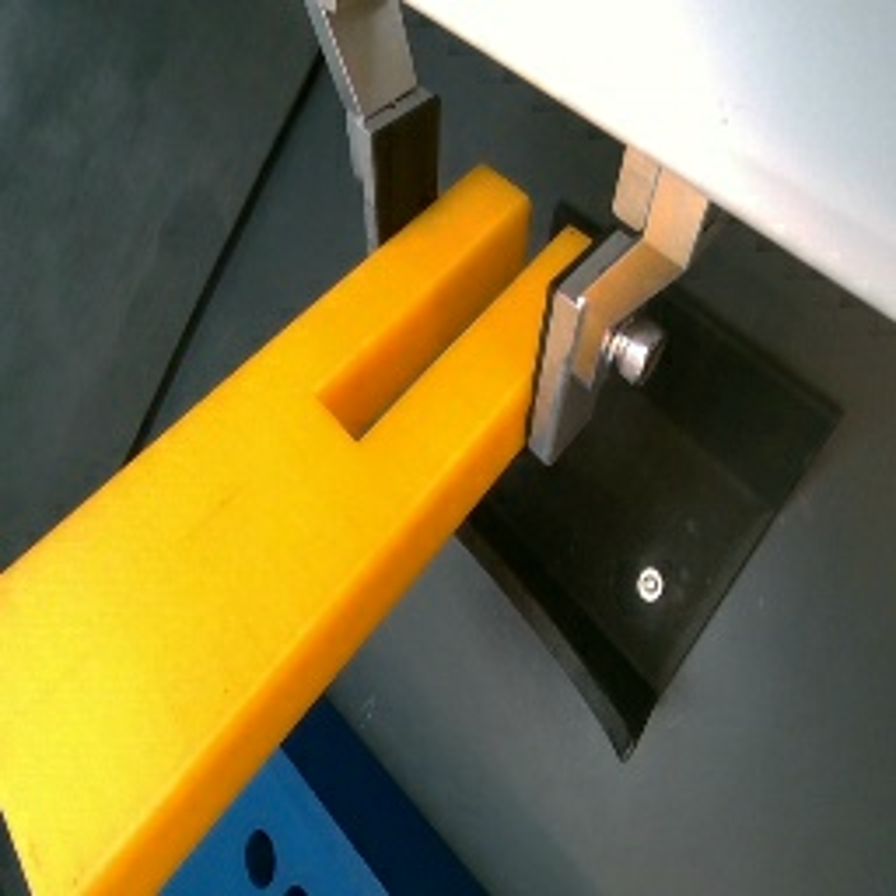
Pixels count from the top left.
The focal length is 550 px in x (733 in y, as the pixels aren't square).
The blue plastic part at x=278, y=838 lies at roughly 24.3cm from the camera.
